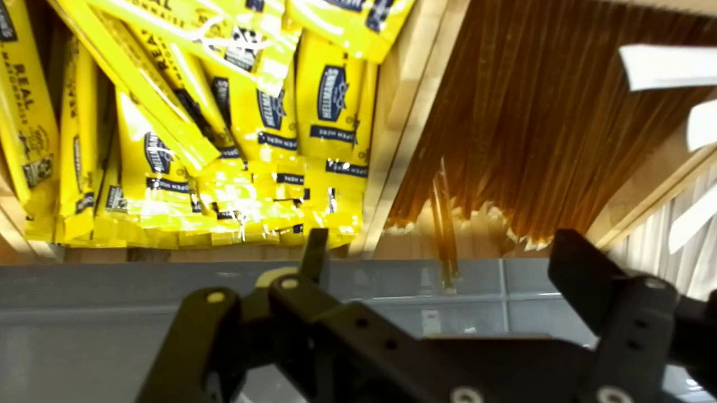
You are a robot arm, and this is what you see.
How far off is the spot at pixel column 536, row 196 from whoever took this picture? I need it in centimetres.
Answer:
23.8
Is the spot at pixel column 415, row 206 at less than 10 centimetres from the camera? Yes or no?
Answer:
no
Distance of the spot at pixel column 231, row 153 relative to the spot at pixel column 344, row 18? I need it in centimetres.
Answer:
7.5
